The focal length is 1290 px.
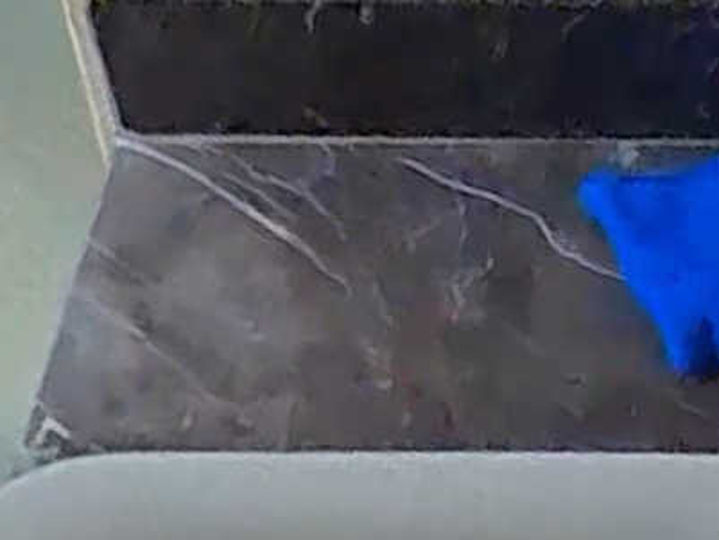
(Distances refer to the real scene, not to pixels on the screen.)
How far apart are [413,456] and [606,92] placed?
34.3cm

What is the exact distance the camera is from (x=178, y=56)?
0.762m

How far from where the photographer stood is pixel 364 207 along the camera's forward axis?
762 millimetres

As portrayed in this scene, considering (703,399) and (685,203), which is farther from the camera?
(685,203)

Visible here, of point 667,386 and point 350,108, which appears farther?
point 350,108

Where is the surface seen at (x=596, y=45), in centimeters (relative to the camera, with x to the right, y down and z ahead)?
(14.0, -13.3, 74.8)

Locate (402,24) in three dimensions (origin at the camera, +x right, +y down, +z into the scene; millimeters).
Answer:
(25, -141, 738)

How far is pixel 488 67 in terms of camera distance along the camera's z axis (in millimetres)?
759

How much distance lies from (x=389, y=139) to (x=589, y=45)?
13.2 cm

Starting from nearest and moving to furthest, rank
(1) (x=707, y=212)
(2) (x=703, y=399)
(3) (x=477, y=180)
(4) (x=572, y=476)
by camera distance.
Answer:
(4) (x=572, y=476)
(2) (x=703, y=399)
(1) (x=707, y=212)
(3) (x=477, y=180)

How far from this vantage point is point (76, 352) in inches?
26.62

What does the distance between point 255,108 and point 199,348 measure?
0.539 ft

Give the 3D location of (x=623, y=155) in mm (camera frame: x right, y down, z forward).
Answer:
(164, -72, 789)

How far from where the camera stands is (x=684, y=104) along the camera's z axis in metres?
0.764

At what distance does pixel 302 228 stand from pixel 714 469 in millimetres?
327

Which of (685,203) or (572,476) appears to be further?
(685,203)

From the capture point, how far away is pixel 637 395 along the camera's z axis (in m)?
0.640

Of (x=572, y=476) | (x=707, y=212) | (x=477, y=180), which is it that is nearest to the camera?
(x=572, y=476)

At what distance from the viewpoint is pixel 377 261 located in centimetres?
72.5

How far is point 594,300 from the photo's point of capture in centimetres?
68.4

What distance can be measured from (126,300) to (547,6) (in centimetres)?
28.6

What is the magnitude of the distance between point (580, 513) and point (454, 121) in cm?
34.9

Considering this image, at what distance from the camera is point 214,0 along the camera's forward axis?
2.399ft
